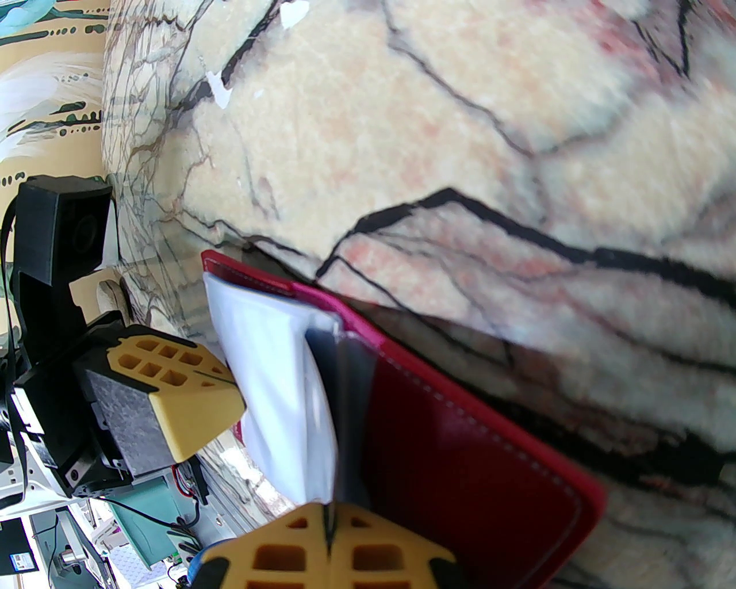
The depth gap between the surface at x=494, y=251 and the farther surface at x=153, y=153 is 16cm.
